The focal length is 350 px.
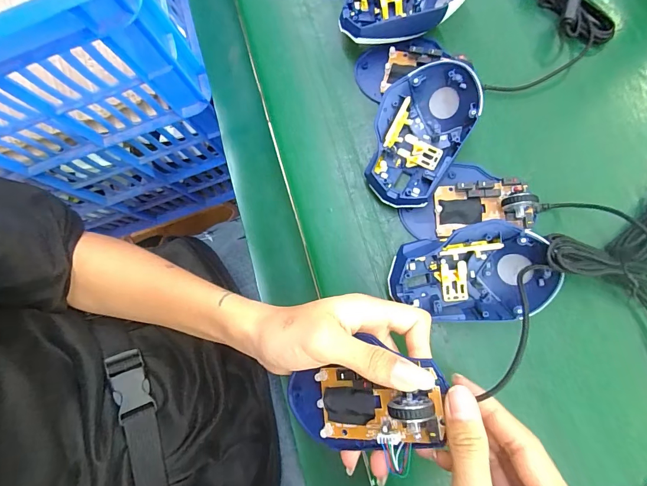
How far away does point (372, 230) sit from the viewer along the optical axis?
320 millimetres

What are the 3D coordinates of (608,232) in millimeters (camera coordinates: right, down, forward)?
(242, -9, 301)

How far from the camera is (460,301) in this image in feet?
0.952

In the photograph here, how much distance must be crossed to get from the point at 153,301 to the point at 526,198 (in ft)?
1.014

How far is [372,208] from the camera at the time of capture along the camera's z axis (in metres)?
0.325

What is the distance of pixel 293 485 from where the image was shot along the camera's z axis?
377 mm

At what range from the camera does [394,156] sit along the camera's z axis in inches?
12.28

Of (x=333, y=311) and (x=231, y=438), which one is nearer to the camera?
(x=333, y=311)

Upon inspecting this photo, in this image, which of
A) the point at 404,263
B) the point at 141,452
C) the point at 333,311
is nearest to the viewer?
the point at 333,311

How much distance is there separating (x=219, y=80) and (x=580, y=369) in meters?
0.422

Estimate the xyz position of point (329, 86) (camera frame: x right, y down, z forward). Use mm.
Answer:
(6, -157, 355)

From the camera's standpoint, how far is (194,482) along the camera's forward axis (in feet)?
1.075

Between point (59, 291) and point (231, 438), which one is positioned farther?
point (231, 438)

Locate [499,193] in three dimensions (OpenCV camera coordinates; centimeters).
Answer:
(14.8, -4.2, 29.9)

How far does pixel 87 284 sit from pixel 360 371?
0.253m

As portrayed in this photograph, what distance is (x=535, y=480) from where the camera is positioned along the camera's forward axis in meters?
0.179

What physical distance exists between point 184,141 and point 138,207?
0.187 meters

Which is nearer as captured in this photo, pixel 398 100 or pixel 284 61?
pixel 398 100

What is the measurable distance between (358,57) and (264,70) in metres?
0.097

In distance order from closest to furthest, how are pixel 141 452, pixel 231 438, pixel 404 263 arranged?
pixel 404 263 → pixel 141 452 → pixel 231 438

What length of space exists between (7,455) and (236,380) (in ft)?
0.610

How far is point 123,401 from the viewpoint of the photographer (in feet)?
0.990

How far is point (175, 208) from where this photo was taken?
24.18 inches
